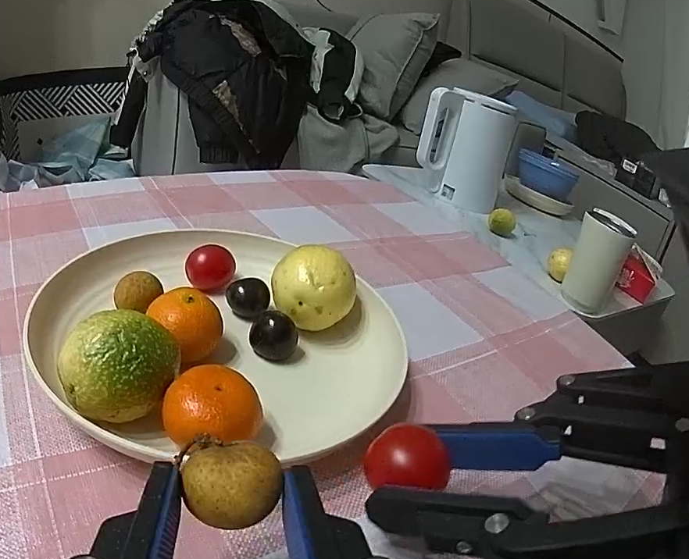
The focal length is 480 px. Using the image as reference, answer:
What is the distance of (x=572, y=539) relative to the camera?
0.353ft

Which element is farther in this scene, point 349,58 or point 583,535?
point 349,58

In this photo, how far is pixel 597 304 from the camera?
0.639 meters

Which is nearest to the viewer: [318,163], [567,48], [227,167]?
[227,167]

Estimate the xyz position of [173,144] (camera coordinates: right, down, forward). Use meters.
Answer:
(-0.387, -0.329, 1.056)

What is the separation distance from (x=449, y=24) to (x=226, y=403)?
2.272 m

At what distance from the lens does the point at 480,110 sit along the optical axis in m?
0.826

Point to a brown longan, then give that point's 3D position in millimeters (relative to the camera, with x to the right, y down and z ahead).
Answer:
(233, 493), at (-25, 51, 105)

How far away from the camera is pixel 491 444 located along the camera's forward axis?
0.548 feet

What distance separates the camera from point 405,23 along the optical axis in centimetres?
141.0

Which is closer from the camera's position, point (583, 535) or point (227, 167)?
point (583, 535)

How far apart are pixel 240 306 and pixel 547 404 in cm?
17.0

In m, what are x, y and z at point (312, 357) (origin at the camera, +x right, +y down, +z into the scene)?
(-0.017, 0.042, 0.259)

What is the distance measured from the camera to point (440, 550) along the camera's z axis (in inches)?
5.28

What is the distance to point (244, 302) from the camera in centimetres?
26.6

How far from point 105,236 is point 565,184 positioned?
1.057 meters

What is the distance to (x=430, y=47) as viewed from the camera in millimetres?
1467

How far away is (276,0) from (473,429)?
72.70 inches
